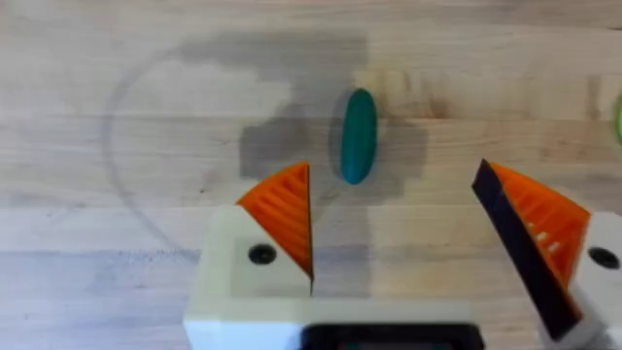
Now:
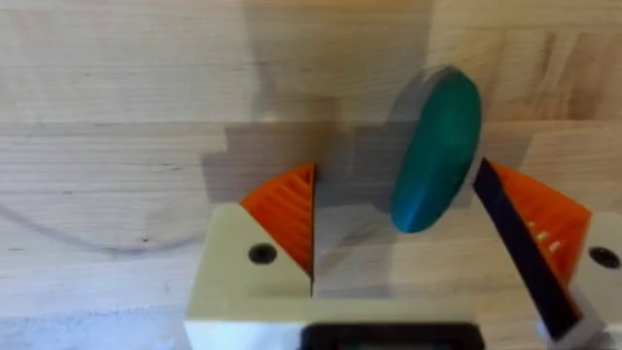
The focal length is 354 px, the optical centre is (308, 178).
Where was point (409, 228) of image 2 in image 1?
[340, 176]
